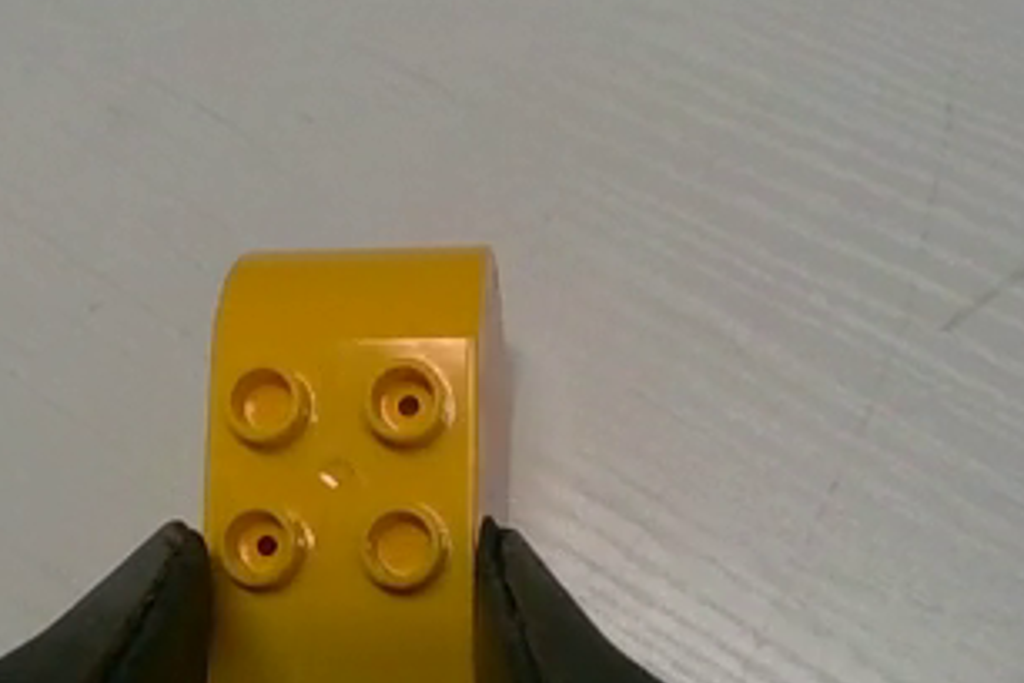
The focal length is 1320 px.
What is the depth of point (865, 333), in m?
0.18
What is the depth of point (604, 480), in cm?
18.4
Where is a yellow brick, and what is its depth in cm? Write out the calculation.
Position in the image: (356, 433)
Edge pixels: (204, 495), (479, 504)
Apparent size = sqrt((479 - 204)**2 + (504 - 495)**2) = 275 px
Real size ~ 3.1 cm
Depth = focal length * real size / apparent size = 1320 * 3.1 / 275 = 14.9 cm
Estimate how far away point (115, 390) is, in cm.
20.1
